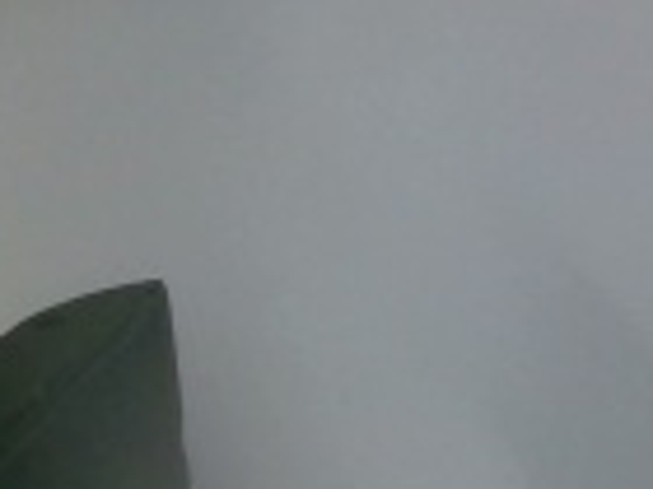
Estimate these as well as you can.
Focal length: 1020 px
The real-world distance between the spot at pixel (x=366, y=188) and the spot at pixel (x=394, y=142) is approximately 10 millimeters.
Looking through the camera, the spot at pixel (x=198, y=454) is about 168 millimeters away.
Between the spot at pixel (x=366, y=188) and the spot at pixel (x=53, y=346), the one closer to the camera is the spot at pixel (x=53, y=346).
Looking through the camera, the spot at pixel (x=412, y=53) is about 193 millimeters away.
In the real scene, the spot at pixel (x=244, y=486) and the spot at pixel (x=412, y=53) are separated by 84 millimeters, point to point.
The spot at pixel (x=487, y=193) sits 174 millimeters from the camera.
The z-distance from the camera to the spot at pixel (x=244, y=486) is 162 millimeters.
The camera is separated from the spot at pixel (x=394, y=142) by 184 millimeters.
